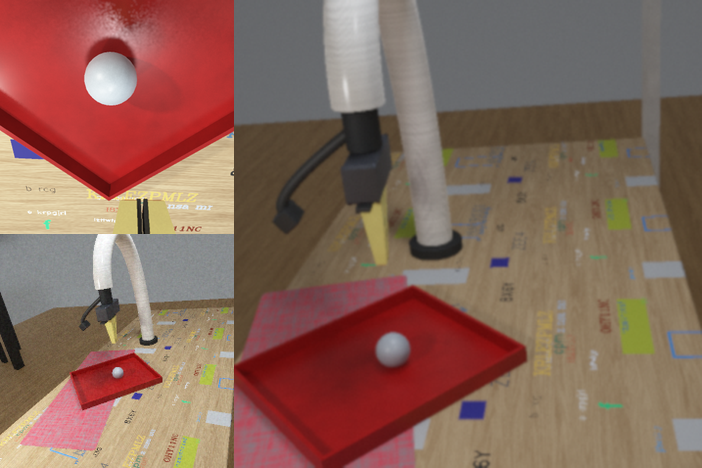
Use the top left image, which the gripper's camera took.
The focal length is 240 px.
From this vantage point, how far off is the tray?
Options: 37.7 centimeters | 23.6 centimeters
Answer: 23.6 centimeters
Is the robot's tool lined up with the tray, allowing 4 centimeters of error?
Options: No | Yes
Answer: No
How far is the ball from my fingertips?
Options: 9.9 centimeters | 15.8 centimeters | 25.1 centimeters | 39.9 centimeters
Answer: 9.9 centimeters
